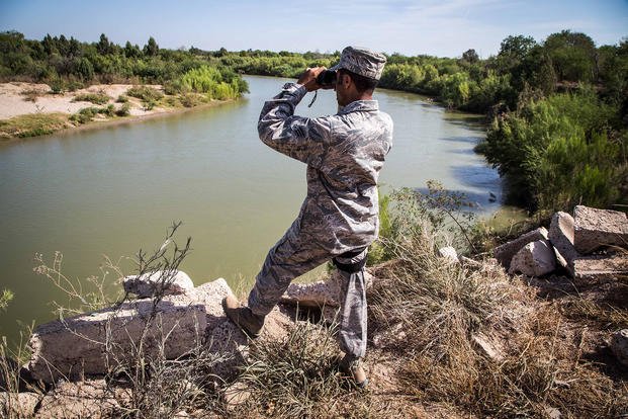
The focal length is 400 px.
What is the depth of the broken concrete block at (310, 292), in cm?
236.1
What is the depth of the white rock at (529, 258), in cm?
277.9
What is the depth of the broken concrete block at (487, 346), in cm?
192.2
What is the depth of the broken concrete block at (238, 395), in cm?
159.0
